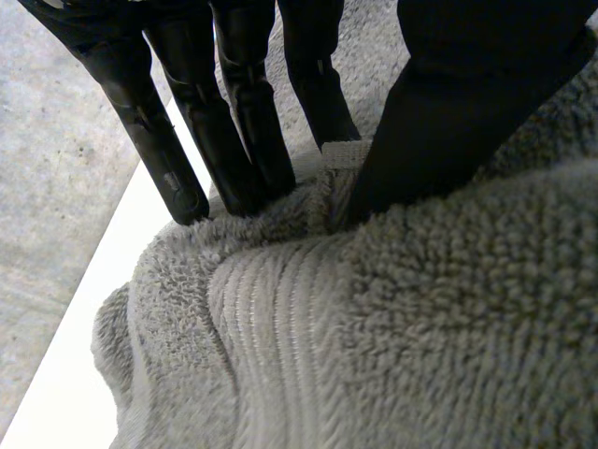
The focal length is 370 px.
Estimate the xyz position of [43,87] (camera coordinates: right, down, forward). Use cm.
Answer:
(-36.0, -19.7, 51.0)

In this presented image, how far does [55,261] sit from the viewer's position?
47.3 cm

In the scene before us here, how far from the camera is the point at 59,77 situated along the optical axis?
52.8 cm

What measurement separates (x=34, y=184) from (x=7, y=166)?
35 mm

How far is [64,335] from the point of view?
0.42 meters

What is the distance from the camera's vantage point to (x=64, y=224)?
490 millimetres

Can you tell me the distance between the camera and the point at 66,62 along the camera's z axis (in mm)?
540

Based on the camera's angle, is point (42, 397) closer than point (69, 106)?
Yes

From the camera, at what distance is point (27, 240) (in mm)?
457

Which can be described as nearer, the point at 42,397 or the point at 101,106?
the point at 42,397

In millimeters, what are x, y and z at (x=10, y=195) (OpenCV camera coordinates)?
(-362, -41, 456)

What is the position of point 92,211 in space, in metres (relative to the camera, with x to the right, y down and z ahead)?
(-0.295, -0.022, 0.517)

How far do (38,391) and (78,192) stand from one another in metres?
0.26

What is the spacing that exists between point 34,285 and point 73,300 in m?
0.05

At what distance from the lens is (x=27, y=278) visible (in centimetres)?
44.9

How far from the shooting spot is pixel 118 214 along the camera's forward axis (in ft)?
1.70

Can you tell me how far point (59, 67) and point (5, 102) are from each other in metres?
0.10

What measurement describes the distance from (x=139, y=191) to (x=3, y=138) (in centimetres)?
17.5

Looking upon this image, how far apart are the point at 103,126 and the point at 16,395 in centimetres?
37.3

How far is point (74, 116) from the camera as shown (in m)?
0.53
